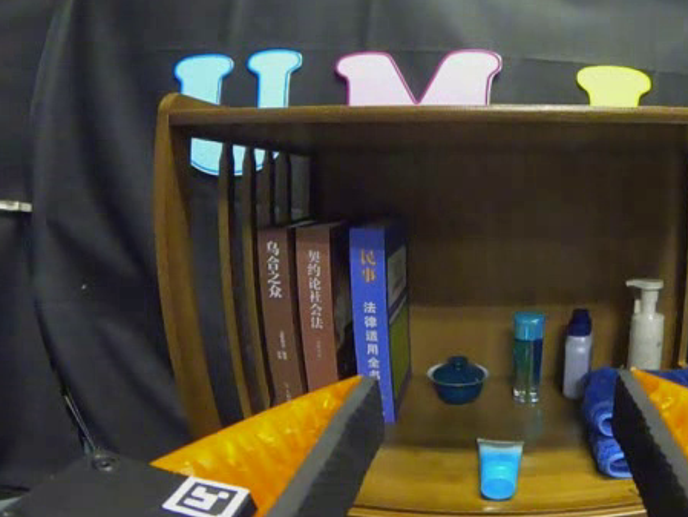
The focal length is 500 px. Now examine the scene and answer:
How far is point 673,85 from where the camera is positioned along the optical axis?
2.460 ft

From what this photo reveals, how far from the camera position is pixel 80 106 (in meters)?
1.181

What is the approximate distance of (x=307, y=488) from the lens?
96mm

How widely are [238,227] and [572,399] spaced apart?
0.503m

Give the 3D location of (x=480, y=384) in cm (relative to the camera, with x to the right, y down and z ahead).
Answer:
(16.7, 19.5, 63.0)

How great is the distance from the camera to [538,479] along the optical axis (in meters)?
0.454

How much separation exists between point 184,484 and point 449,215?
66.6 cm

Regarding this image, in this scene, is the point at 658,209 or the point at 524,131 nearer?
the point at 524,131

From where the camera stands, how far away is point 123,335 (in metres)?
1.347

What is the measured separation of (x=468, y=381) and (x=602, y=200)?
1.159ft

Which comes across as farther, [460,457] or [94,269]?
[94,269]

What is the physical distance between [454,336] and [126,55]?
1.070 meters

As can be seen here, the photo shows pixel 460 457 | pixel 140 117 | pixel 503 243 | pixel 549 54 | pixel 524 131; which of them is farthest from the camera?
pixel 140 117

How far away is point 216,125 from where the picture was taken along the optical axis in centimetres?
40.7

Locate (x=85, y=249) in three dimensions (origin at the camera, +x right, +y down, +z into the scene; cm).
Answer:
(-73.6, 0.9, 127.7)

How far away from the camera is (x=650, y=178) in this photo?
24.49 inches

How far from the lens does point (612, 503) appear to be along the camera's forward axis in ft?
1.235
